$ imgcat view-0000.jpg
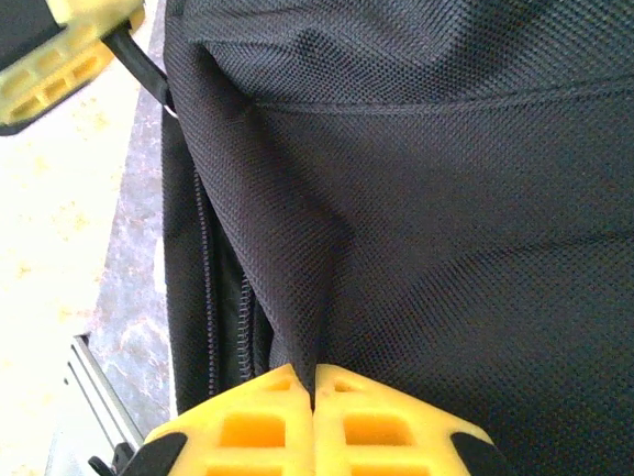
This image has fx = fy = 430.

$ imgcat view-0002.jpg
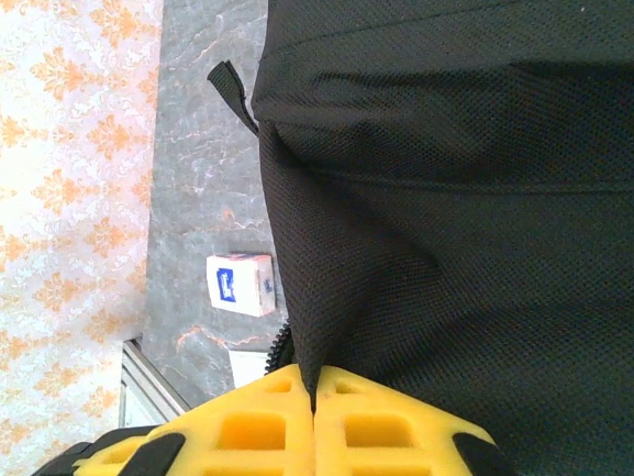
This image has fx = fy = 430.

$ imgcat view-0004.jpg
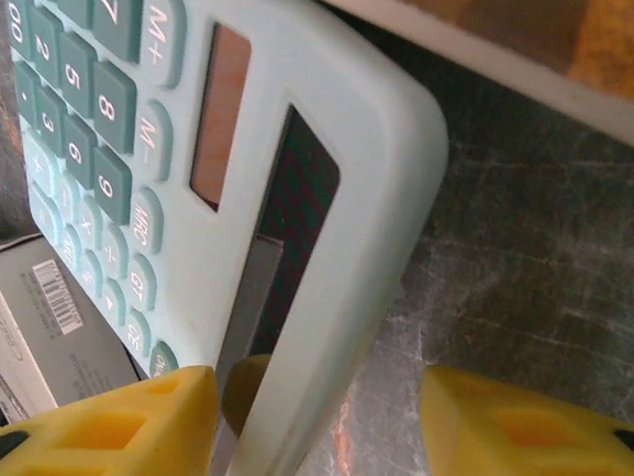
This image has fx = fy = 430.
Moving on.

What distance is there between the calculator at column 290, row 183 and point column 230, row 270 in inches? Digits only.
1.1
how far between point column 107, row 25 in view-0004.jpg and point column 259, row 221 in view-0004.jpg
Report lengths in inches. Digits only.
2.0
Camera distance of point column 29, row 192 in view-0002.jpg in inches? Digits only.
20.1
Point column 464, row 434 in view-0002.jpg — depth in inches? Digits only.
2.5
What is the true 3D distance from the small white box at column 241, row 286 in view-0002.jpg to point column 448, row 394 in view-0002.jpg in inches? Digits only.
12.9
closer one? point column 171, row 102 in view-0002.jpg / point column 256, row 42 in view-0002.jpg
point column 256, row 42 in view-0002.jpg
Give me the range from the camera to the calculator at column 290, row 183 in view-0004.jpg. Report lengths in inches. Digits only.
2.5
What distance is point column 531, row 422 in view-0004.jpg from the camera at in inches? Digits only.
2.8
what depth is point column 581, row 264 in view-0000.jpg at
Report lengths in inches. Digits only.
3.7
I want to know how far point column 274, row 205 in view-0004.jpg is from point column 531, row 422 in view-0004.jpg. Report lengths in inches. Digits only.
2.2
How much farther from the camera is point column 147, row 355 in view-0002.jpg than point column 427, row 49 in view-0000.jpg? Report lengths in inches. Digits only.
20.9
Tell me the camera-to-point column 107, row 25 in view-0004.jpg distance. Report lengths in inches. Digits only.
3.3
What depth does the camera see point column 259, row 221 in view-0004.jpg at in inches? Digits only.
2.9
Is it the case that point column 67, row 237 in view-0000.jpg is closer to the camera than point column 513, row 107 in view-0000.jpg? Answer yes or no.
no
